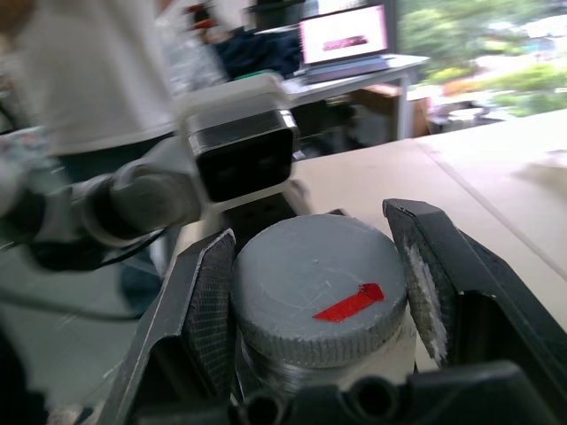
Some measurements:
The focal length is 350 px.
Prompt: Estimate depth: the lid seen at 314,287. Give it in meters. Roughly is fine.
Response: Roughly 0.08 meters

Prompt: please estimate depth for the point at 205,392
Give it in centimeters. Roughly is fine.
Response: Roughly 7 centimeters

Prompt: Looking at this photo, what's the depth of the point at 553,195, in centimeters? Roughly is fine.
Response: Roughly 40 centimeters

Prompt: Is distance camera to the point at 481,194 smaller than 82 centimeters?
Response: Yes

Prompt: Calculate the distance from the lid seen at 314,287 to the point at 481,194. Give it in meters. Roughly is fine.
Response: Roughly 0.44 meters

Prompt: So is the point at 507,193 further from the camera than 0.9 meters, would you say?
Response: No

